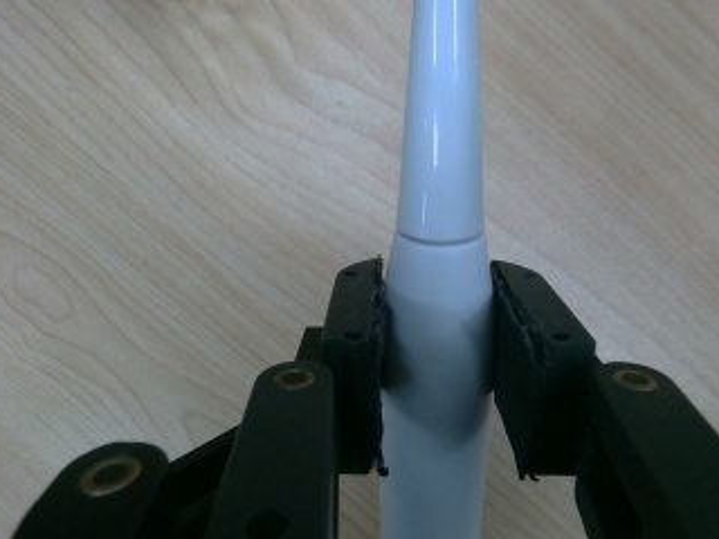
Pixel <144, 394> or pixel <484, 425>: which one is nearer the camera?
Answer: pixel <484, 425>
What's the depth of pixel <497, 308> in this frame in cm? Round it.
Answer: 9 cm
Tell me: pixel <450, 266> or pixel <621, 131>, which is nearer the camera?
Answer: pixel <450, 266>
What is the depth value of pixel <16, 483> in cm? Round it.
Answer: 17 cm
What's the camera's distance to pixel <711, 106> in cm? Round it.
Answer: 16 cm
